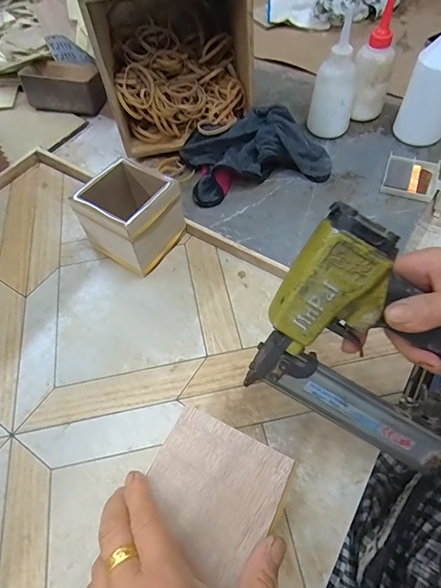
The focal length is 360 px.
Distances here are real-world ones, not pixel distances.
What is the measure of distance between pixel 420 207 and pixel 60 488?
0.522 meters

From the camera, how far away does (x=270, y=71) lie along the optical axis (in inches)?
27.21

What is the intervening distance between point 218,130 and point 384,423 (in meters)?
0.416

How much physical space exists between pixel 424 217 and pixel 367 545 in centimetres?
38.8

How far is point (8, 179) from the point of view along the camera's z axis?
551 millimetres

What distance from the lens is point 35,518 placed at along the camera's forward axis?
314 mm

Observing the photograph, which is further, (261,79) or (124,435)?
(261,79)

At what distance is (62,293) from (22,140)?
336 mm

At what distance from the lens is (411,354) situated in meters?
0.265

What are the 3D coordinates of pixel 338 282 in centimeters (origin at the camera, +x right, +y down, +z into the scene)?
(7.7, -0.7, 23.8)

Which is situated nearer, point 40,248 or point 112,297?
point 112,297

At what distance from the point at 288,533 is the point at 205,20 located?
648 mm

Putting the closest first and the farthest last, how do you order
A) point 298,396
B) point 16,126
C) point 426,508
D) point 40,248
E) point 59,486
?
point 298,396, point 59,486, point 426,508, point 40,248, point 16,126

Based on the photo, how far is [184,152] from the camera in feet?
1.764

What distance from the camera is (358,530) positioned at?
1.277 feet

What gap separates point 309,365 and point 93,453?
21.9cm

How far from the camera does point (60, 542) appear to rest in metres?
0.305

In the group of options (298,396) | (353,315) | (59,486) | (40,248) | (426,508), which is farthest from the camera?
(40,248)

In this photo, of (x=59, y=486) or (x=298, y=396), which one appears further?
(x=59, y=486)

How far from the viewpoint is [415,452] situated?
0.289m

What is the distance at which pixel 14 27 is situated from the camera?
770 mm

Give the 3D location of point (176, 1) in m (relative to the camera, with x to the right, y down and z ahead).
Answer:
(-0.062, -0.414, 0.514)

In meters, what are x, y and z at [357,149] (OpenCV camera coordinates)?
(0.207, -0.217, 0.550)
